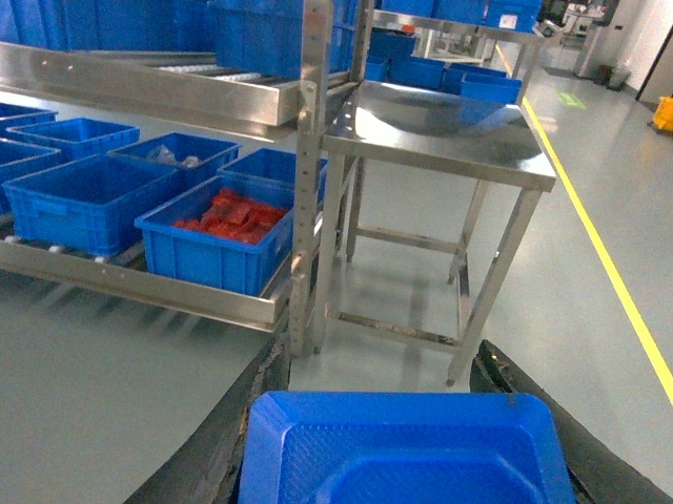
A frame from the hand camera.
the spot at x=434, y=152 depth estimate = 98.6 cm
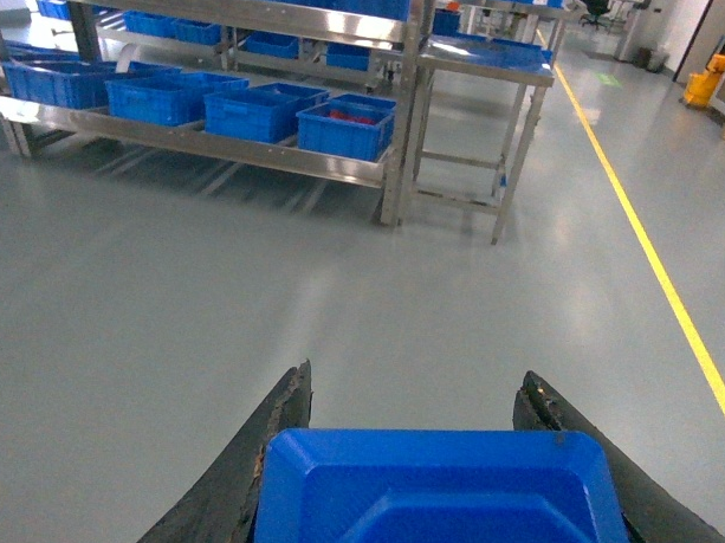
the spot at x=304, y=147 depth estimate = 206.0 cm
